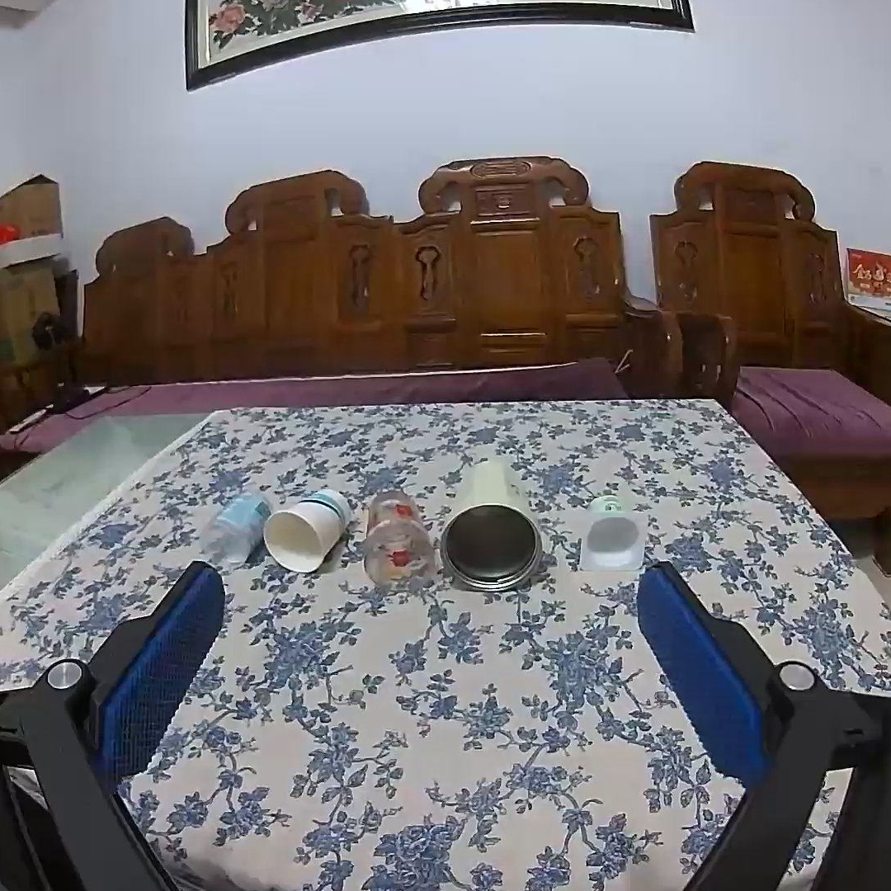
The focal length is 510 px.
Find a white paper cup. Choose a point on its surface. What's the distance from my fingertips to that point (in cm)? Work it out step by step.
Where the fingertips would meet: at (434, 566), depth ~ 12.9 cm
White paper cup: at (302, 531), depth ~ 48.8 cm
Ahead = object depth - fingertip depth = 48.8 - 12.9 = 35.9 cm
Right of the fingertips ~ -12.8 cm
Down from the fingertips ~ 6.8 cm
Total distance = sqrt(ahead**2 + right**2 + down**2) = sqrt(35.9**2 + (-12.8)**2 + 6.8**2) = 38.7 cm
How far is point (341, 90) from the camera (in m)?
1.411
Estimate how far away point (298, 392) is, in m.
1.454
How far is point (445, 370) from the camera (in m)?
1.540
